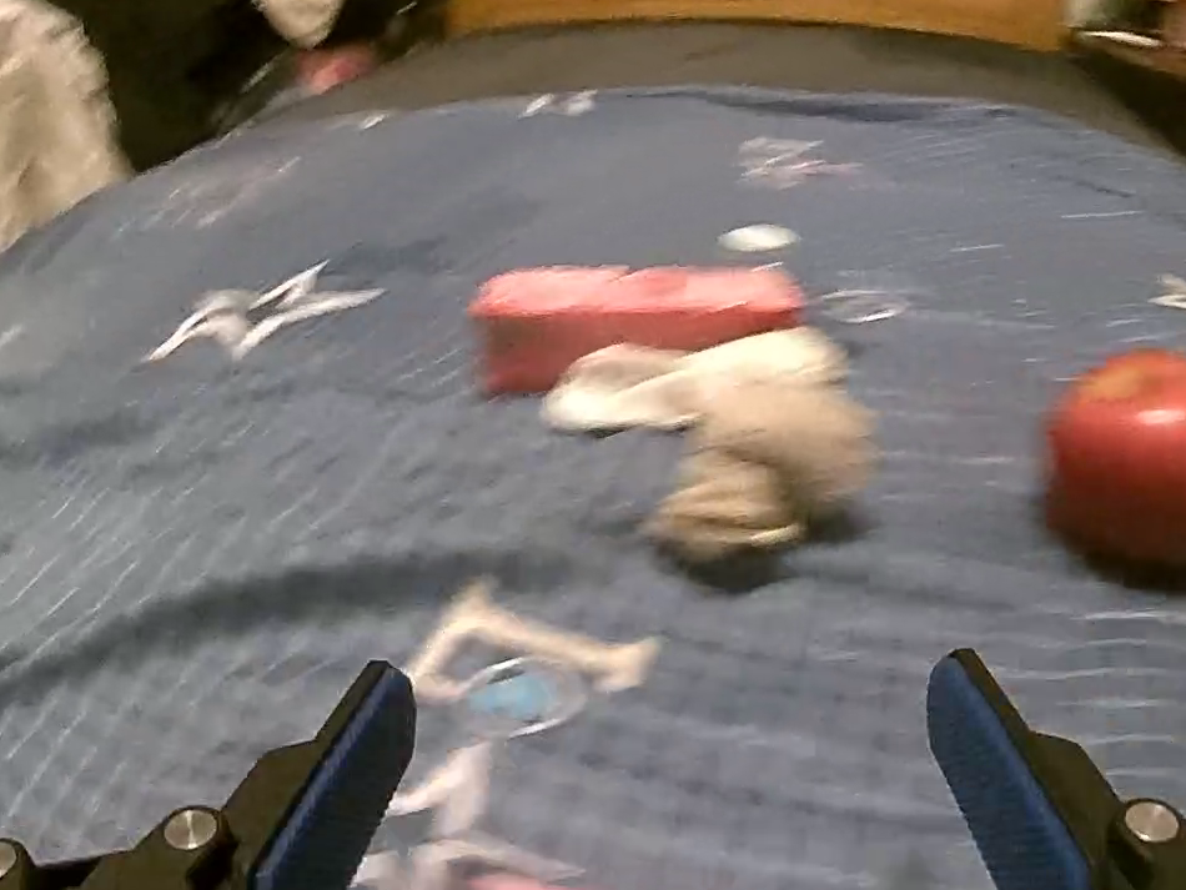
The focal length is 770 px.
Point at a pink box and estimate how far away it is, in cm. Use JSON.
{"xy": [629, 323], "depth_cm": 30.4}
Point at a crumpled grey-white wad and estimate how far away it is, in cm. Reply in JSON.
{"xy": [754, 448], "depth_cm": 23.5}
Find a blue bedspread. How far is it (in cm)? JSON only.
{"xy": [192, 499], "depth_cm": 25.9}
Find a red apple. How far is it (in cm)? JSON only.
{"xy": [1146, 454], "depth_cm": 20.9}
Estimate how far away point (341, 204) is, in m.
0.585
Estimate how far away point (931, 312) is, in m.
0.382
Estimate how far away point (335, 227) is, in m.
0.531
